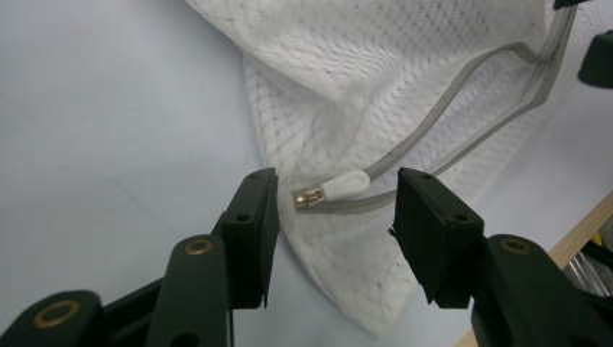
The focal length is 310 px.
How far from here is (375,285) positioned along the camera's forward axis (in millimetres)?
144

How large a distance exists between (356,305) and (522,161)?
0.138m

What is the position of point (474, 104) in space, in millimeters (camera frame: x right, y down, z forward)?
(97, -40, 180)

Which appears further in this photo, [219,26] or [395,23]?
[395,23]

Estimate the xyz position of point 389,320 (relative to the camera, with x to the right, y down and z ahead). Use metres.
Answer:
(0.038, 0.067, 0.143)

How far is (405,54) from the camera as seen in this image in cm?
15.6

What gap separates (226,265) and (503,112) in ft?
0.640

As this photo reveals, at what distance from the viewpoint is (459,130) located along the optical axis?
174mm

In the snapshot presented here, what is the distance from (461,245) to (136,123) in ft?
0.388

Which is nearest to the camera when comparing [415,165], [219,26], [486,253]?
[486,253]

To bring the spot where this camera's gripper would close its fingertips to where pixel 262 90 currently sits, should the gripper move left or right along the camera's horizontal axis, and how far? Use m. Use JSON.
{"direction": "left", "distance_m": 0.027}

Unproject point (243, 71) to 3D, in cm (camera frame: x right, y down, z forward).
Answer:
(-2.8, -4.5, 13.8)

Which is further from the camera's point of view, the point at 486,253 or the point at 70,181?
the point at 70,181

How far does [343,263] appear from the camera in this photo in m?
0.140

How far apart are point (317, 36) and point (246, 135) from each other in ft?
0.180

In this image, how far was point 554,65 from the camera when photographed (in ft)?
0.696

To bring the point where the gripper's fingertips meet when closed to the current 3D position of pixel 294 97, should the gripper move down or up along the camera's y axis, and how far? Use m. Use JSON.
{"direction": "up", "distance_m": 0.037}

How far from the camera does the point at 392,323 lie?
0.143 meters

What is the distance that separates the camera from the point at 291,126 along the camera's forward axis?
0.118 m

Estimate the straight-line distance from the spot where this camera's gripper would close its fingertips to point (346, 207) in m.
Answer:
0.026

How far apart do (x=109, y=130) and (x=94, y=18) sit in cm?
4.6

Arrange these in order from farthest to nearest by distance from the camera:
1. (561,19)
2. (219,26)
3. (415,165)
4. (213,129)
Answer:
(561,19)
(415,165)
(213,129)
(219,26)

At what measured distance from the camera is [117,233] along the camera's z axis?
0.113 m

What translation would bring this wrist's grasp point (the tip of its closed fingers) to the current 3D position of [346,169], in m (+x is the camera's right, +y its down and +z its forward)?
(0.006, -0.009, 0.014)

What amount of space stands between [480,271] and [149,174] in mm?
113

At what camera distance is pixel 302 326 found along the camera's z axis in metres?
0.131

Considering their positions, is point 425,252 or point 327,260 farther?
point 327,260
